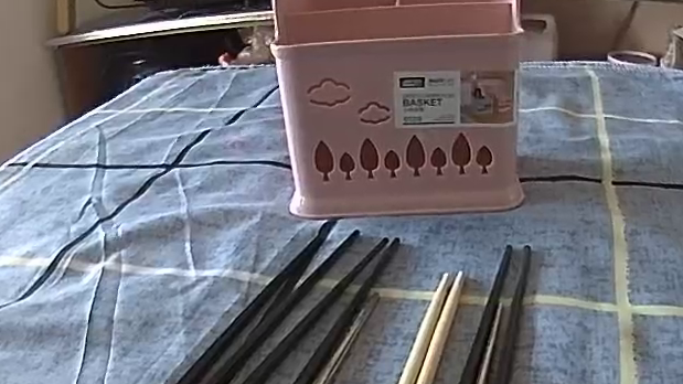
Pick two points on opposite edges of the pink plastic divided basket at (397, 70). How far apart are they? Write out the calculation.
Physical size ≈ 13.8 cm
Opposite edges: (281, 98), (517, 88)
Apparent size = √((517 - 281)² + (98 - 88)²) = 236 px
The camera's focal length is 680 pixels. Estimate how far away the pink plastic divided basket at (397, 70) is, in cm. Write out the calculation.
Depth = focal length × physical size / apparent size = 680 × 13.8 / 236 = 39.8 cm
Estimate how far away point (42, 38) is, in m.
1.386
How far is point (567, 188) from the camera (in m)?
0.436
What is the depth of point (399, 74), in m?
0.376
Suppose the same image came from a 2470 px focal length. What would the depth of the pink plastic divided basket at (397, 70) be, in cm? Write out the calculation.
Depth = focal length × physical size / apparent size = 2470 × 13.8 / 236 = 144.4 cm
